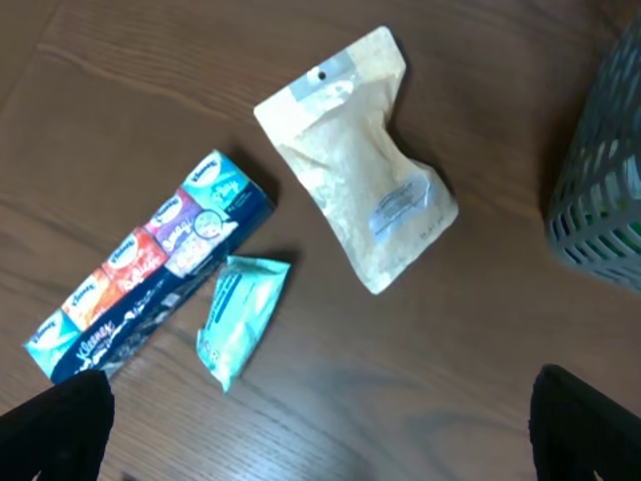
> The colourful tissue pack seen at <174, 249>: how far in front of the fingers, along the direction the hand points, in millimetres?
287
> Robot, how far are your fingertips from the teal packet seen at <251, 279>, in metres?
0.301
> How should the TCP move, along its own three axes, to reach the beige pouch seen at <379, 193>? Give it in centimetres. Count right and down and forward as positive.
[8.3, 6.3, 30.5]
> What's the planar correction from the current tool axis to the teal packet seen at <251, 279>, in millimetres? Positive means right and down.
[-34, 133]
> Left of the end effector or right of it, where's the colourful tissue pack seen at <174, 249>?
left
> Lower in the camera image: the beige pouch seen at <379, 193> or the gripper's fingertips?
the gripper's fingertips
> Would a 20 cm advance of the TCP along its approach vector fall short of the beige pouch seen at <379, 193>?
yep
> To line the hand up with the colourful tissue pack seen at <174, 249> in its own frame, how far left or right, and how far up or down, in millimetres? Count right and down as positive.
[-106, 112]
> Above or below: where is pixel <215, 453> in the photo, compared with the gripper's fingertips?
below
